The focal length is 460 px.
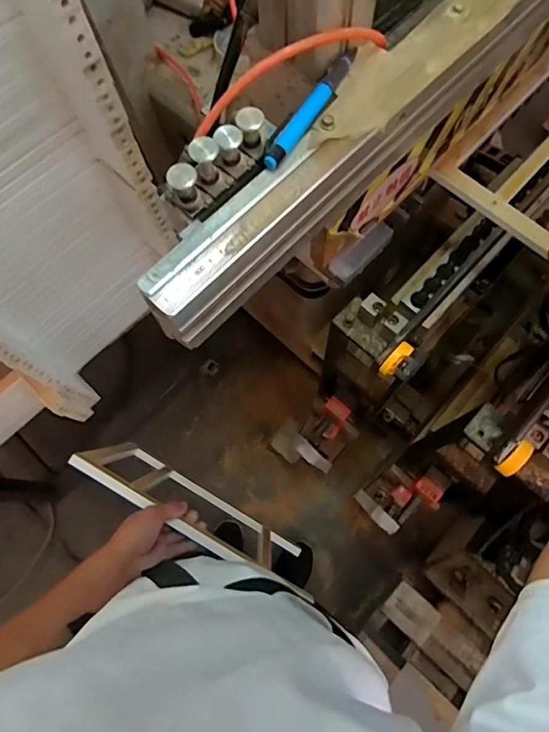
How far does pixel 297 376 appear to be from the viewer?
1.593m

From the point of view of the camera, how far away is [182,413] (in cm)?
153.3

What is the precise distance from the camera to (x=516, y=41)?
447mm

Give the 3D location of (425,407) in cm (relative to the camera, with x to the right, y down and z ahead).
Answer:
(38.8, 10.7, 117.4)

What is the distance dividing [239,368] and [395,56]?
1307 mm

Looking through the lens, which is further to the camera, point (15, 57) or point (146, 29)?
point (146, 29)

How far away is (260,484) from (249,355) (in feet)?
1.424

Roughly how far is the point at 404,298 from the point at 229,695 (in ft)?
1.933

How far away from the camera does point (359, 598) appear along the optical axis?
4.596 ft

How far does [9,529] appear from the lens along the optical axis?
5.242ft

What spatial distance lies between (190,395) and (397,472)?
75.4cm

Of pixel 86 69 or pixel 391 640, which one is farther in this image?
pixel 391 640

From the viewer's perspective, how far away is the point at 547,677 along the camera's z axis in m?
0.220

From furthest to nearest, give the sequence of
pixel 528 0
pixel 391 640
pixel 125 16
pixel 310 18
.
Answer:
1. pixel 391 640
2. pixel 125 16
3. pixel 528 0
4. pixel 310 18

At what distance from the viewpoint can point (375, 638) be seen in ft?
4.159

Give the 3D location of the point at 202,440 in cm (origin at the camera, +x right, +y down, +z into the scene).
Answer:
(-24.1, 25.3, 158.6)

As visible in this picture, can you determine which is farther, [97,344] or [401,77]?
[97,344]

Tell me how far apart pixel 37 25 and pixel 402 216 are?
430 mm

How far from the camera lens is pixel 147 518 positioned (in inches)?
24.90

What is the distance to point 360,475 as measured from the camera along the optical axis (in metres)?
1.457

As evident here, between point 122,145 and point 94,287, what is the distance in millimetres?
304

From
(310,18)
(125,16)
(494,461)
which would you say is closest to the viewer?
(310,18)

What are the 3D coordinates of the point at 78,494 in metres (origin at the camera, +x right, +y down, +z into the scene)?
(-0.751, 0.496, 1.830)
